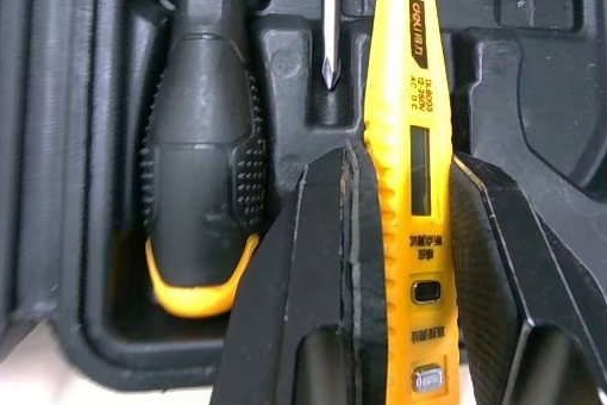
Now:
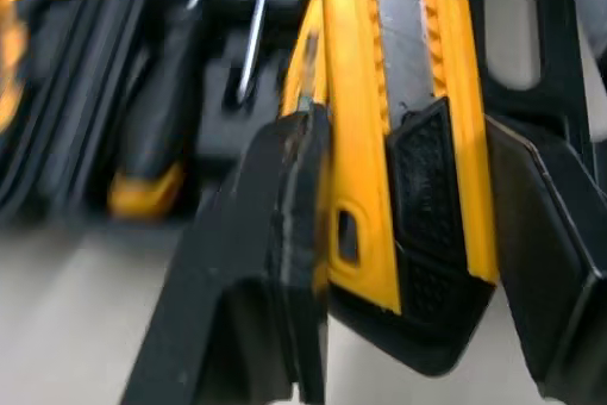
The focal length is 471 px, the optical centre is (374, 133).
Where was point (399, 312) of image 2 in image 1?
moved
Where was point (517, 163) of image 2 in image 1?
on the gripper
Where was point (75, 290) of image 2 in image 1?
out of view
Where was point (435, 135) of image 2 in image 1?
moved
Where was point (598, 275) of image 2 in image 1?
on the gripper
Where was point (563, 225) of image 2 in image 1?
on the gripper
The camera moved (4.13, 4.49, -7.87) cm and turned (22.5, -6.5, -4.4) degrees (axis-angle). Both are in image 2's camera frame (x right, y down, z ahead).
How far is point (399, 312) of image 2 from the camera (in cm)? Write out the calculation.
Same point in image 1: it moved, so can't triangulate
Depth by eye ≈ 9.0 cm
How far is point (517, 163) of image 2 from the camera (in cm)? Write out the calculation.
Same point in image 1: it moves with the camera, so can't triangulate
Depth by eye ≈ 7.7 cm
